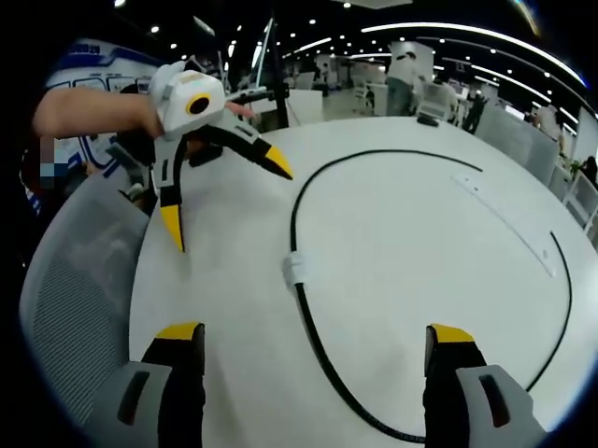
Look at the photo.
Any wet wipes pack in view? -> no
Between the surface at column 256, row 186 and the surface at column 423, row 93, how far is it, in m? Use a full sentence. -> Going straight from the surface at column 423, row 93 to the surface at column 256, row 186 covers 3.057 m.
